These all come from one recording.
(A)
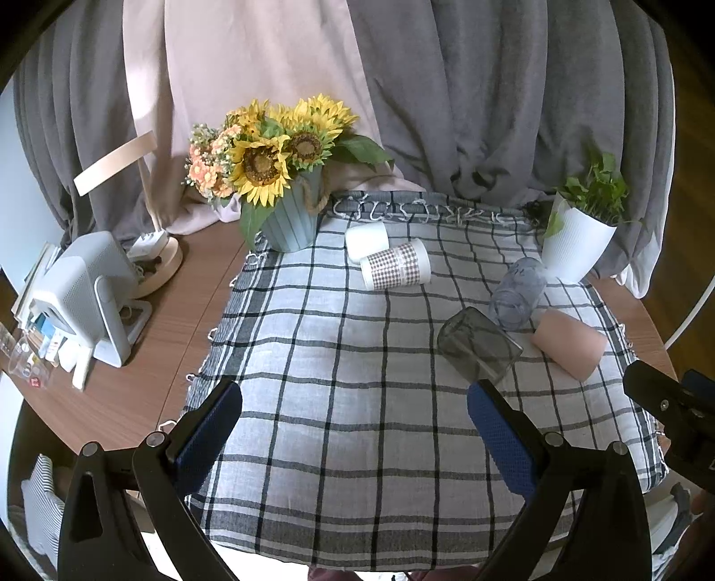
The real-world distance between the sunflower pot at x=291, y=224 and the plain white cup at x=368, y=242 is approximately 13.7 cm.
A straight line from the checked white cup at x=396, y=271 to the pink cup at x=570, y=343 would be 27.1 cm long.
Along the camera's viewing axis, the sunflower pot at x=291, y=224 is 44.8 cm out.
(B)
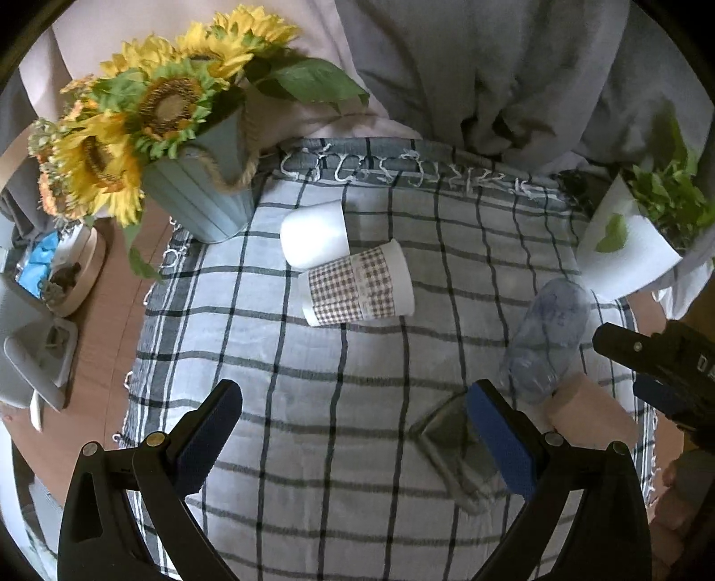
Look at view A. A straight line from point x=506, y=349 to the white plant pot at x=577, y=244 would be 28.1 cm long.
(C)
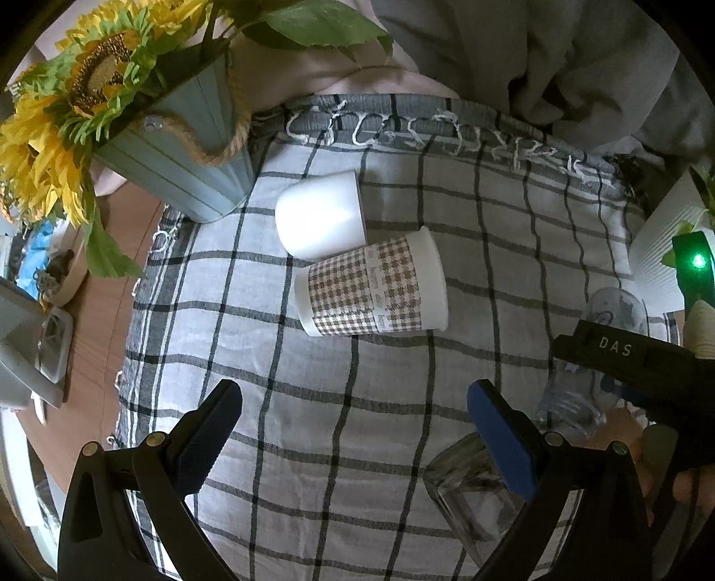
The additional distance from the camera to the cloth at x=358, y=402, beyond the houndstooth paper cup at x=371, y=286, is 3.4 cm.
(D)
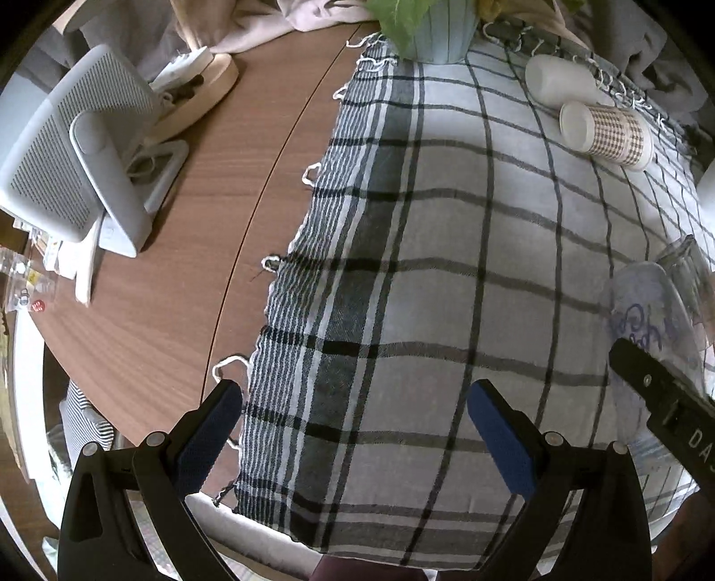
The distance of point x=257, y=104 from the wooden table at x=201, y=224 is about 15.7 cm.
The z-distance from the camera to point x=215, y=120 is 24.0 cm.
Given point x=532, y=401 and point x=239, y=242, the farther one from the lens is point x=239, y=242.
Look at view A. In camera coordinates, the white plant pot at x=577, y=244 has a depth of 36.5 cm.
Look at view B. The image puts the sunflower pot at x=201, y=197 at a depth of 23.7 cm.
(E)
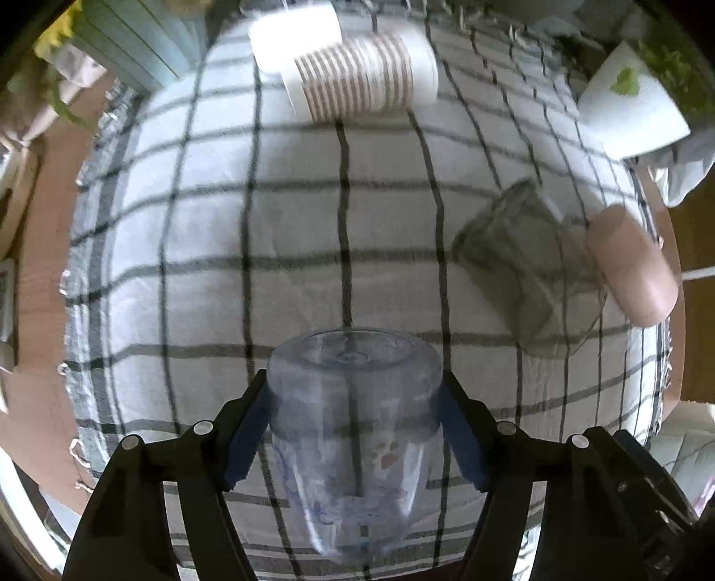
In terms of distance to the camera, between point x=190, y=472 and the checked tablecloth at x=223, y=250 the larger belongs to the checked tablecloth at x=223, y=250.
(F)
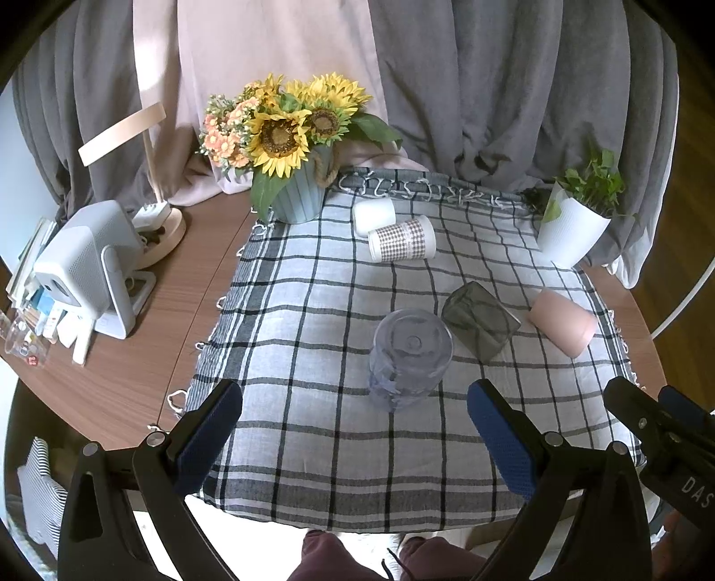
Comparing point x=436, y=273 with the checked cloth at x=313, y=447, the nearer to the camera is the checked cloth at x=313, y=447.
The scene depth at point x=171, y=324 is 35.9 cm.
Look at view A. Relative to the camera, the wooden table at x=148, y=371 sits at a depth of 33.0 cm.
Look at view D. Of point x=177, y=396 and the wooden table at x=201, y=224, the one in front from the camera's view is point x=177, y=396.
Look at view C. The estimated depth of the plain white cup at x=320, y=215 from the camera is 18.3 cm.
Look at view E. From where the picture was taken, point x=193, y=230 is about 15.4 cm away.
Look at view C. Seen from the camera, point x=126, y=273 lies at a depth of 18.0 cm.
